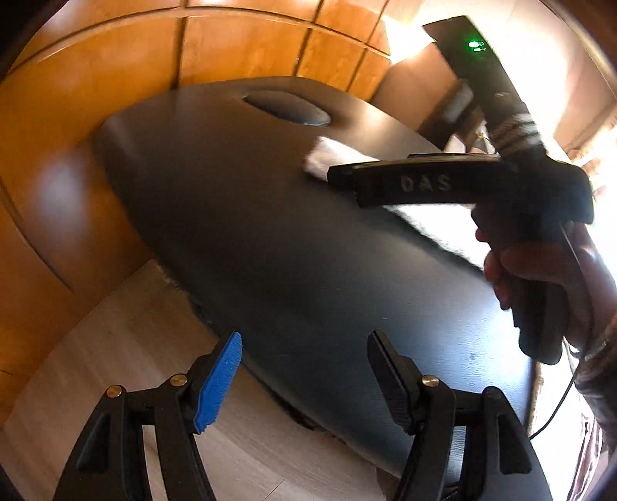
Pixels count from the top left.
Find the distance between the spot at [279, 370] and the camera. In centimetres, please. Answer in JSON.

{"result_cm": 12.7}

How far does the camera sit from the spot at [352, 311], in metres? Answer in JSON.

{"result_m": 0.153}

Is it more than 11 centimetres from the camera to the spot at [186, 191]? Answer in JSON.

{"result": true}

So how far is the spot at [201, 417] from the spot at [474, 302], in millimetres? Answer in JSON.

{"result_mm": 240}

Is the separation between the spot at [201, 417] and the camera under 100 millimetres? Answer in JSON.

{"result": true}

